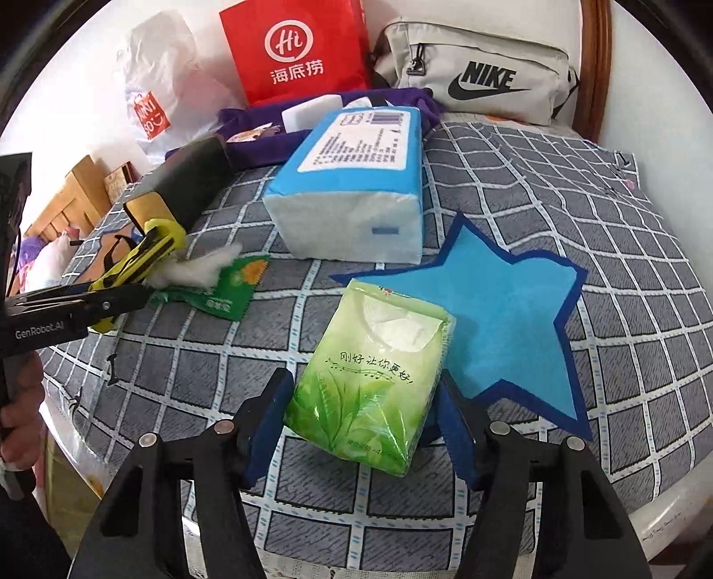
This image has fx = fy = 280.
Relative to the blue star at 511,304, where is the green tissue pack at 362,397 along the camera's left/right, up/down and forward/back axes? left: 83mm, down: 35mm and back: 37mm
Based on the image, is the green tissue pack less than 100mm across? yes
